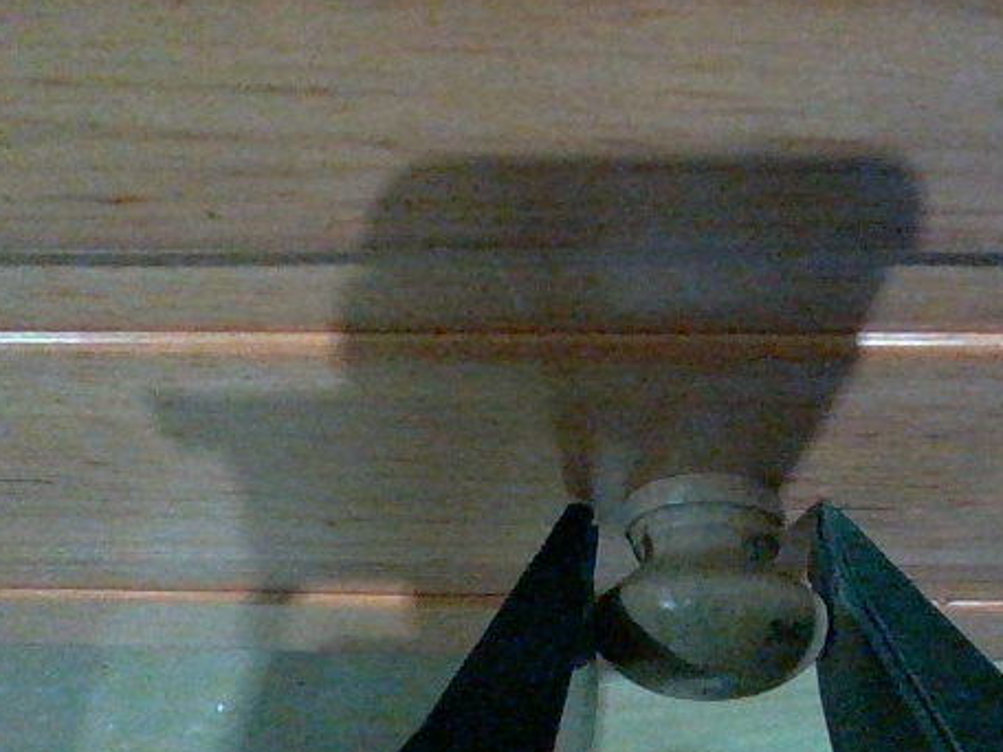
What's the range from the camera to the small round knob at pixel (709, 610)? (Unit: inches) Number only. 3.3
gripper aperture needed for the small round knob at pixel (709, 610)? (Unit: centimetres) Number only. 1.9
